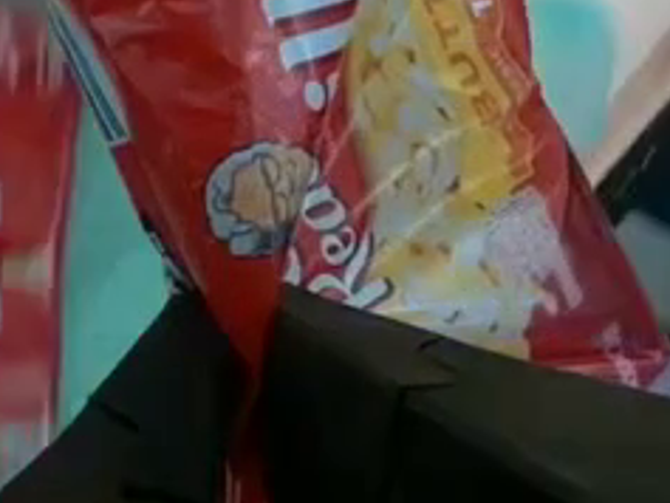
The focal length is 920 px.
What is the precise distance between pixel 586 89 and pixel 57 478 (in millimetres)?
348

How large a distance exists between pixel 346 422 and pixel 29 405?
20.5 centimetres

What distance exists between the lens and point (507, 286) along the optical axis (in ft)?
0.456

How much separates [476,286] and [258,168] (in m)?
0.050

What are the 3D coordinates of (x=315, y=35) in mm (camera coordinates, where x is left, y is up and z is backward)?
(2, 24, -100)

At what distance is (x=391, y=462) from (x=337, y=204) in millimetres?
57

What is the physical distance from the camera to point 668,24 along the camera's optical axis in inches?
15.44

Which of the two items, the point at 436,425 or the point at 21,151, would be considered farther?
the point at 21,151

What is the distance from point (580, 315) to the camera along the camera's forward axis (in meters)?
0.148

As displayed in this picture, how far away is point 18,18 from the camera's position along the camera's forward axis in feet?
0.773

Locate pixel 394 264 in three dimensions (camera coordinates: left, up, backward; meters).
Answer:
(-0.007, -0.001, -0.125)

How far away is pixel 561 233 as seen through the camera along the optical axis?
146 millimetres

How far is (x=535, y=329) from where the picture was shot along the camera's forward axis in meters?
0.142

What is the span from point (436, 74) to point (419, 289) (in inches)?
1.15

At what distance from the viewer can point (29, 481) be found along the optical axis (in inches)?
2.37

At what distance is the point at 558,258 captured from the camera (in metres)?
0.145

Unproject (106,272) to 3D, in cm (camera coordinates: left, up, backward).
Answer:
(6.9, -0.7, -26.8)

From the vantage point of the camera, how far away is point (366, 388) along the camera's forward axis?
0.074 m
